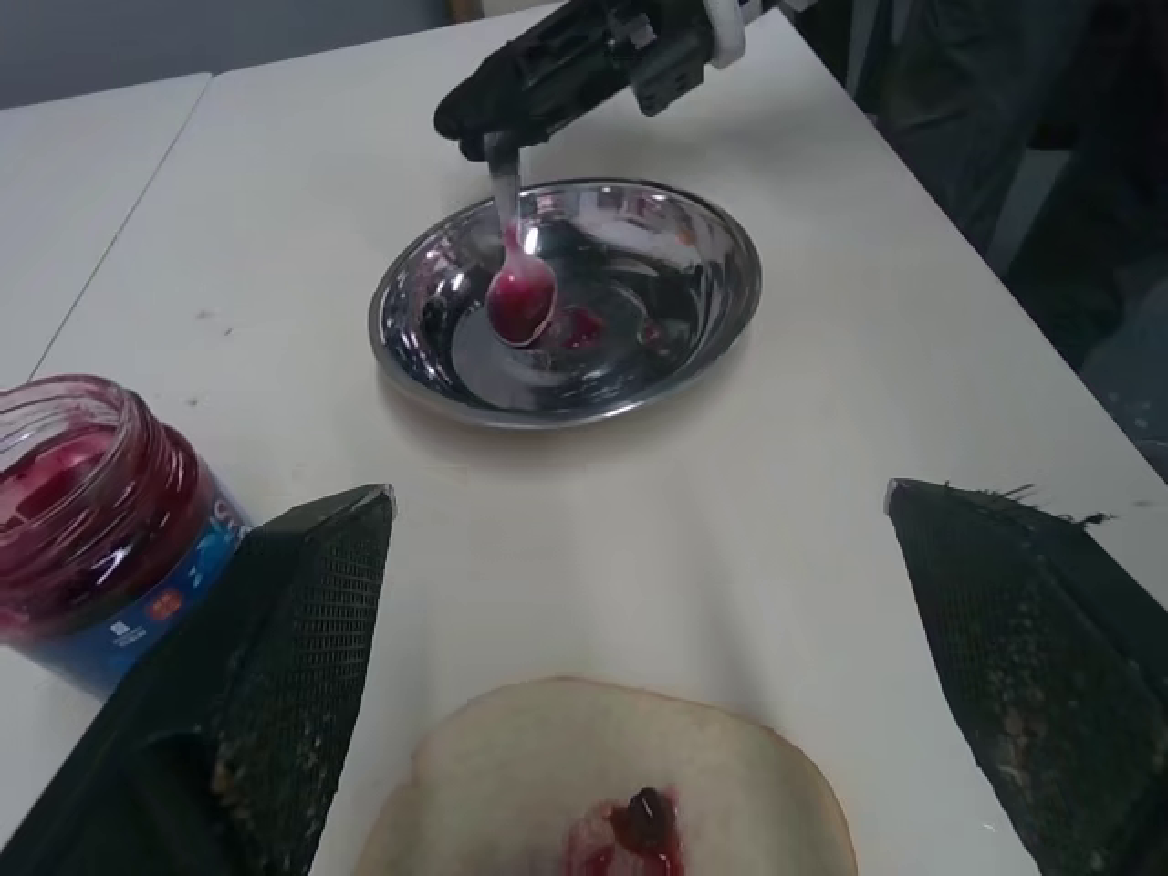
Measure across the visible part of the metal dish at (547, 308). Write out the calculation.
Actual size ≈ 13.5 cm
Edges: (376, 355), (755, 253)
Size in the image = sqrt((755 - 376)^2 + (355 - 253)^2) = 392 px
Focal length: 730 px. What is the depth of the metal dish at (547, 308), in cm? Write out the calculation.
Distance = focal length * actual size / size in the image = 730 * 13.5 / 392 = 25.1 cm
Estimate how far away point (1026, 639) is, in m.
0.07
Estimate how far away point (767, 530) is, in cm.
20.4
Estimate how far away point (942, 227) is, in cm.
28.5
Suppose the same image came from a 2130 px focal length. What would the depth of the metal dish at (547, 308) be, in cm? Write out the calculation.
Distance = focal length * actual size / size in the image = 2130 * 13.5 / 392 = 73.4 cm
